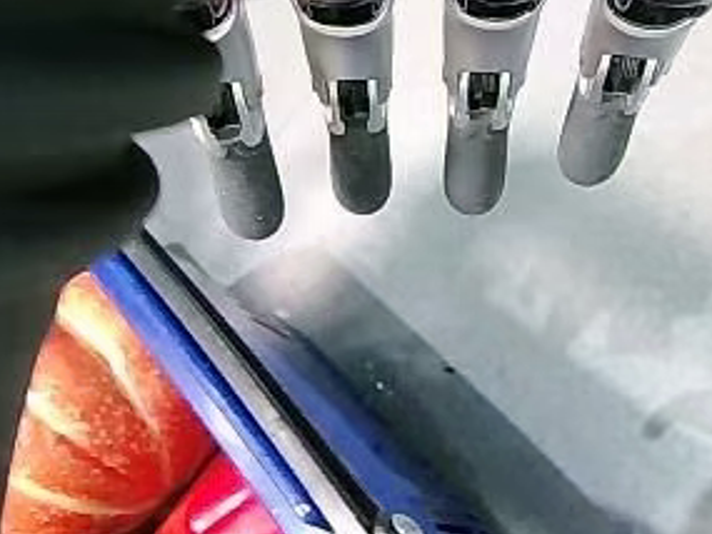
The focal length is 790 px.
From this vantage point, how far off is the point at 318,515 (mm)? 255 mm
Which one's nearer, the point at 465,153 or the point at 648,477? The point at 465,153
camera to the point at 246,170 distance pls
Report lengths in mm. 168 mm
